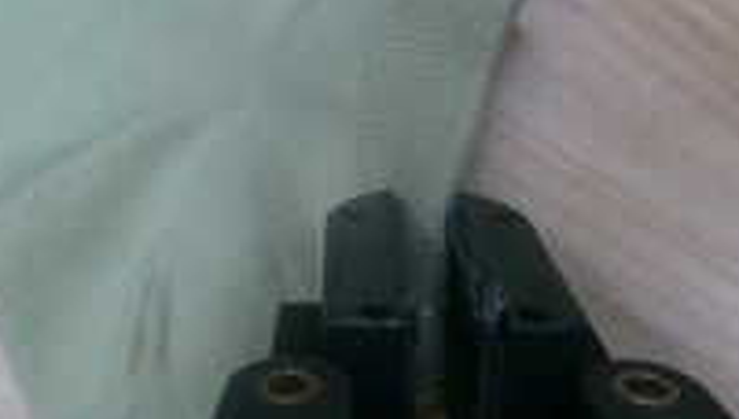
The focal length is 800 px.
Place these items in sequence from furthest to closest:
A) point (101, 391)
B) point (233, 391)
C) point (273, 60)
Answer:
point (273, 60)
point (101, 391)
point (233, 391)

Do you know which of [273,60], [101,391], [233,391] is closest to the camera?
[233,391]

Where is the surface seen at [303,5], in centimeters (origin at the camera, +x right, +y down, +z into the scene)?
(-1.0, -3.0, 11.8)

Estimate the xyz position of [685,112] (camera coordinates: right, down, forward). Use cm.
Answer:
(4.7, -1.5, 12.2)

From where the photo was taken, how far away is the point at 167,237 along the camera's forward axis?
9.9cm

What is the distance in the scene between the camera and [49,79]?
125mm

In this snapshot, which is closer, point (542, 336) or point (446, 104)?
point (542, 336)

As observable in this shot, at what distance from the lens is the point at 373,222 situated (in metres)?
0.093

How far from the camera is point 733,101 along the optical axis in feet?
0.399

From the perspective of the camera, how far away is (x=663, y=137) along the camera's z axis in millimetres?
121

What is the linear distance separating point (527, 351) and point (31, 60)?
0.306 feet

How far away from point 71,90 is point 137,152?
0.051 feet

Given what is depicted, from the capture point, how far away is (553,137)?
0.397 ft

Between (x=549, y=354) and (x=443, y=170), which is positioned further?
(x=443, y=170)

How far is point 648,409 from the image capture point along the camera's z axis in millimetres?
70

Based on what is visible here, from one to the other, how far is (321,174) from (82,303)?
3.4 cm

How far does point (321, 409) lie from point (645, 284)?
63 mm

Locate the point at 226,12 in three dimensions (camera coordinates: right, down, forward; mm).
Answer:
(-23, -31, 128)

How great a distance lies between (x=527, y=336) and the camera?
75 mm

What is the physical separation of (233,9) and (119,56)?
0.020 meters

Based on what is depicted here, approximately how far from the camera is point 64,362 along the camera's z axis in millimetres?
103

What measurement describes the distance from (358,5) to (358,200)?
2.7 centimetres

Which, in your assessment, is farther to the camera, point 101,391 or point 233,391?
point 101,391
